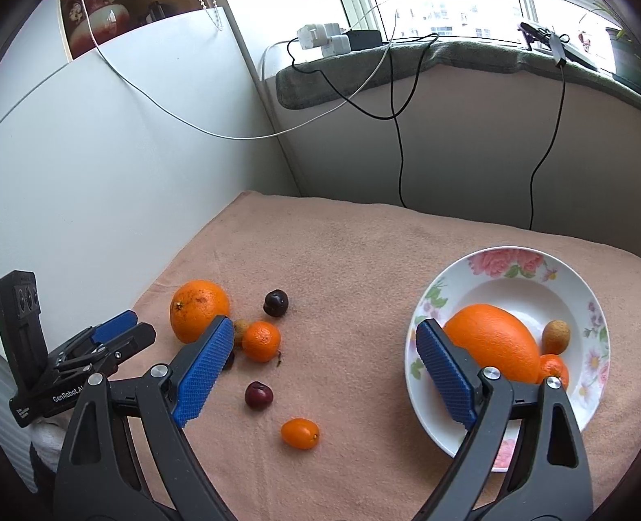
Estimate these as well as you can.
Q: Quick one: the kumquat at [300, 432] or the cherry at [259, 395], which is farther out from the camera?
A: cherry
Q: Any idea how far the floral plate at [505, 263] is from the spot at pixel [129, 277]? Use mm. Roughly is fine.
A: 471
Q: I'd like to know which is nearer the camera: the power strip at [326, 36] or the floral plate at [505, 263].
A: floral plate
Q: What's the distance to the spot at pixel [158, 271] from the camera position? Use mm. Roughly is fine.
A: 345
